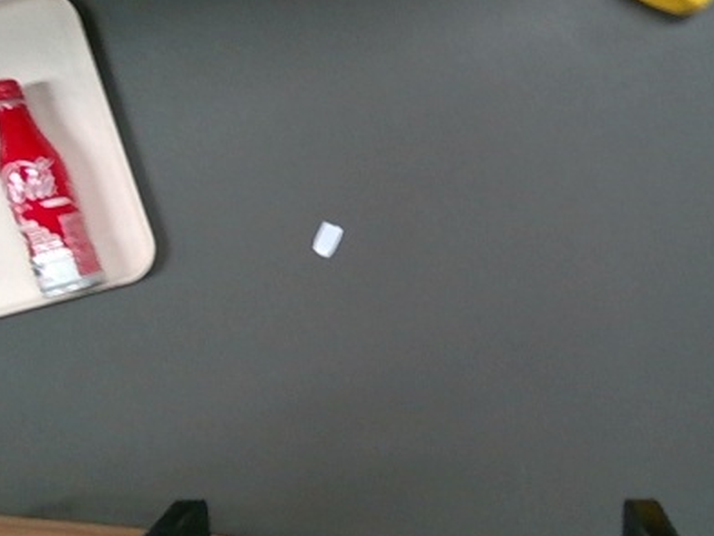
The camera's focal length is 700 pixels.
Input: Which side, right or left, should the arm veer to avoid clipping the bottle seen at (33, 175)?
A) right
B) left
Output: A) right
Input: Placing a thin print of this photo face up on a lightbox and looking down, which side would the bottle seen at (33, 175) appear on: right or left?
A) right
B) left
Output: B) left
